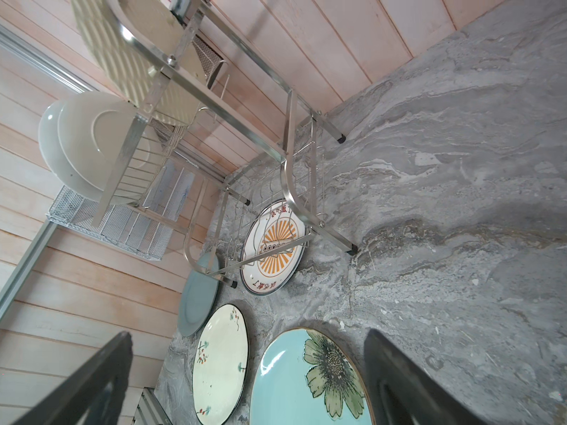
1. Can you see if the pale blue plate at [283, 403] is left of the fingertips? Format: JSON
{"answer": false}
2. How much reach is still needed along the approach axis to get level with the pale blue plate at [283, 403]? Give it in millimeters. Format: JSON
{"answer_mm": 131}
